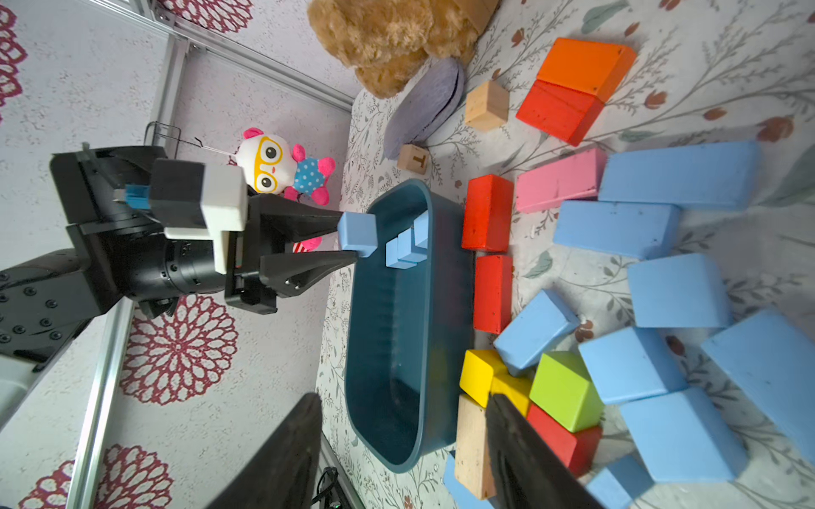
you're the gripper. is the red-orange block near (488, 213) less than 86 mm from your fingertips? Return JSON. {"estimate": false}
you're the gripper. is the green cube near (564, 393) less than 280 mm from your fingertips? Return JSON. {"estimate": true}
you're the gripper. is the light-blue block near (689, 446) less than 200 mm from your fingertips? Return JSON. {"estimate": true}
you're the gripper. is the teal tray near (411, 306) less than 600 mm from your fingertips? Return JSON. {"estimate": true}
